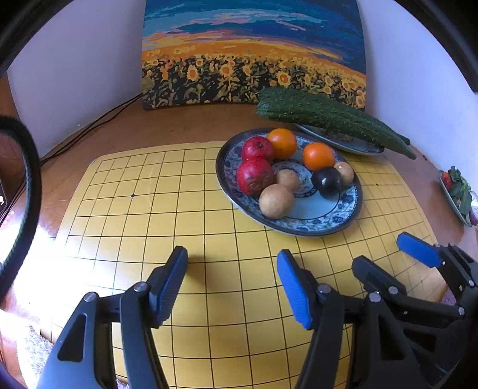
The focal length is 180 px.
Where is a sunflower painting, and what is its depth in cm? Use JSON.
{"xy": [211, 50], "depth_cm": 25.1}
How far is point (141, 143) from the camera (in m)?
0.226
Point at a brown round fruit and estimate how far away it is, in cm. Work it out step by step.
Location: (276, 200)
Edge pixels: (263, 189), (287, 213)
Apparent span = √((287 − 263)² + (213 − 189)²) = 34 px
Physical span ≈ 2.5 cm
Distance from the camera = focal length × physical span ÷ apparent span = 180 × 2.5 ÷ 34 = 13.2 cm
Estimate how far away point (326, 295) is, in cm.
6.7
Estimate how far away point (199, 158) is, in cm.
19.5
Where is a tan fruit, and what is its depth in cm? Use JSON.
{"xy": [346, 171], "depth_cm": 15.1}
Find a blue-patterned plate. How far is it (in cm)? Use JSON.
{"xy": [314, 215], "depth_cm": 14.5}
